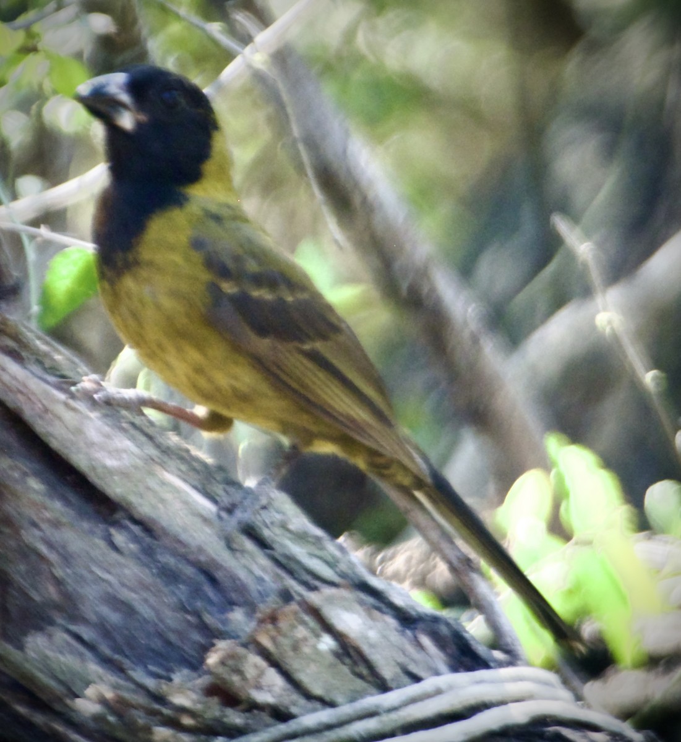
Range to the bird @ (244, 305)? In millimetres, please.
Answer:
366 millimetres
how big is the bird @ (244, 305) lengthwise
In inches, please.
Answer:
8.3 inches
